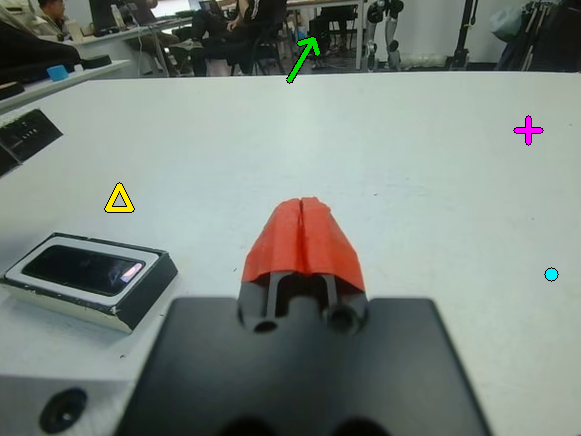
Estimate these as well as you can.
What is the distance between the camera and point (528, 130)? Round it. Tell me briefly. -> Point (528, 130) appears at a camera distance of 0.31m.
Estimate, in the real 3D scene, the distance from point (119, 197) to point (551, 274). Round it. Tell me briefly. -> The Euclidean distance from point (119, 197) to point (551, 274) measures 0.36m.
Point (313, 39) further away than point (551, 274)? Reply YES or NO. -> YES
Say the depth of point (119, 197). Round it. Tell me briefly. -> The range from the camera to point (119, 197) is 0.30m.
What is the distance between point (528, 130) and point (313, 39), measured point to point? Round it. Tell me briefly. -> The real-world distance between point (528, 130) and point (313, 39) is approximately 3.59m.
